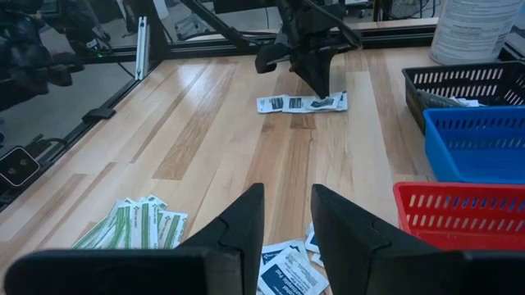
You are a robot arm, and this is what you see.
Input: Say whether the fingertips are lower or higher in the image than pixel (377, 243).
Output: Higher.
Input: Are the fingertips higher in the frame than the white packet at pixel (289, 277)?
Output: Yes.
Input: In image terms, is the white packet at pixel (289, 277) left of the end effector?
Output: No.
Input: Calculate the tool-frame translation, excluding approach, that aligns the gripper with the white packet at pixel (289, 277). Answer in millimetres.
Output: Right 13 mm; down 135 mm.
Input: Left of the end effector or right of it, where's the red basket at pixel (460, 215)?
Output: Right.
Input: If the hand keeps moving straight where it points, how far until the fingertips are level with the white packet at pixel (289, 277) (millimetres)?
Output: 84 mm.
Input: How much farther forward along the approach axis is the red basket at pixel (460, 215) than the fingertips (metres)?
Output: 0.103 m.
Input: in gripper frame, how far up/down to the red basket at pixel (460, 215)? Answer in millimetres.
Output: Down 84 mm.
